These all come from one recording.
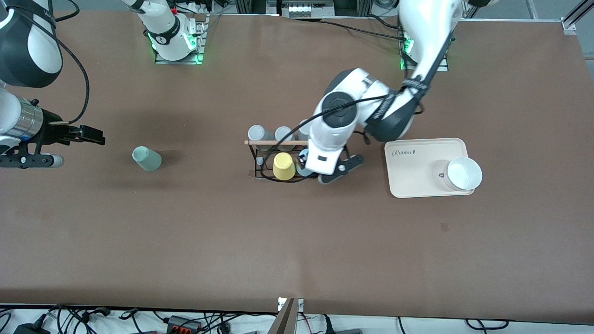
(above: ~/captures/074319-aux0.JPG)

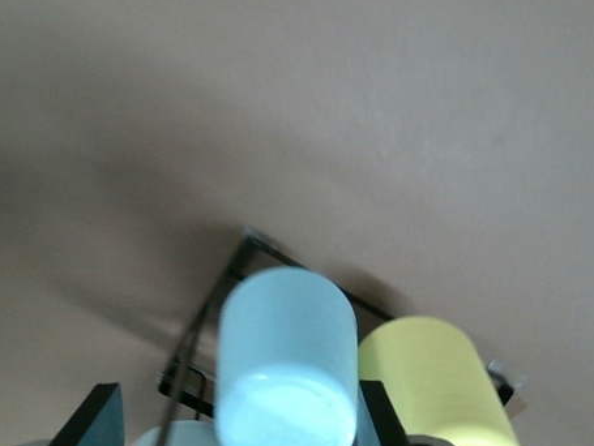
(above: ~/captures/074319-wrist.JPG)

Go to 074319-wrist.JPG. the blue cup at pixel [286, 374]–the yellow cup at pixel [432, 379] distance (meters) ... 0.08
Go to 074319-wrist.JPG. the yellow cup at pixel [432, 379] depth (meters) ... 0.25
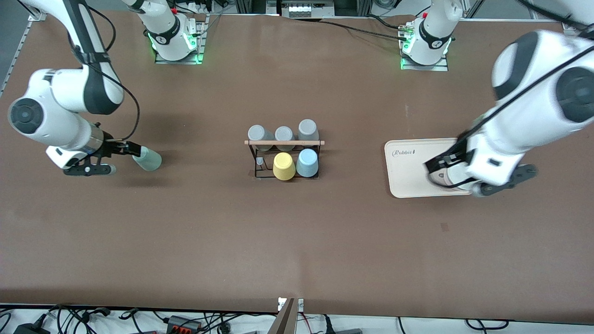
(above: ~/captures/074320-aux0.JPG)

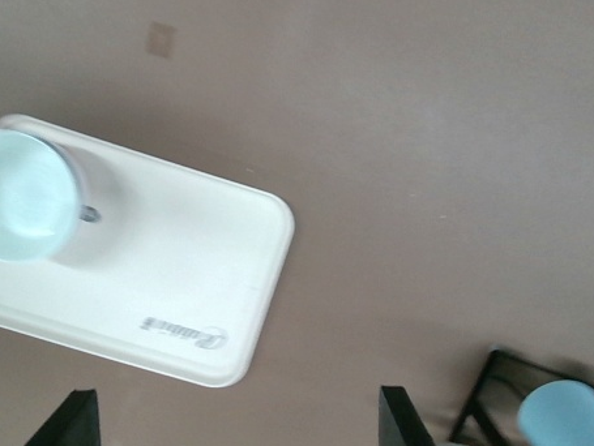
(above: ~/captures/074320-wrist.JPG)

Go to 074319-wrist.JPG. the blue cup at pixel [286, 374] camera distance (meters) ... 0.21
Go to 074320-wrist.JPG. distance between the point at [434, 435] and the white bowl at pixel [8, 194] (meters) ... 0.51
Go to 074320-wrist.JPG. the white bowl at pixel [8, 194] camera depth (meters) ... 0.47
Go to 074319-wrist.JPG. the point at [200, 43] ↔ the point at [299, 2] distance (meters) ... 0.07
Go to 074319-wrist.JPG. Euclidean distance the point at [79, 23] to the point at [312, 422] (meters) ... 0.27
